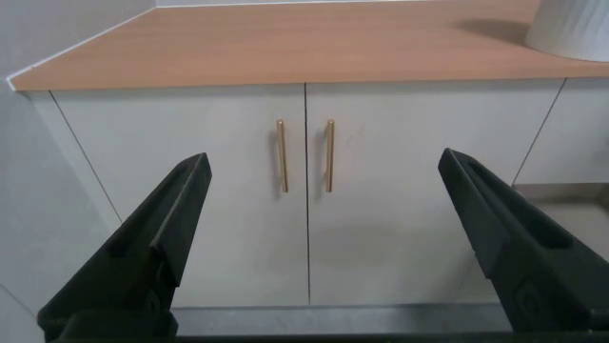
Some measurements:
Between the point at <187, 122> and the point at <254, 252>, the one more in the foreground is the point at <187, 122>.
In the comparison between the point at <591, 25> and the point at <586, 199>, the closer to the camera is the point at <591, 25>.
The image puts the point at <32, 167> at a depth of 438 millimetres.
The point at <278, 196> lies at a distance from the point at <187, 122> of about 194 millimetres.
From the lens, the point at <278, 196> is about 552 millimetres away.
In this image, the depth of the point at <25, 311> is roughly 449 millimetres.
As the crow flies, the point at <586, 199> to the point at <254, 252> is 736 millimetres.
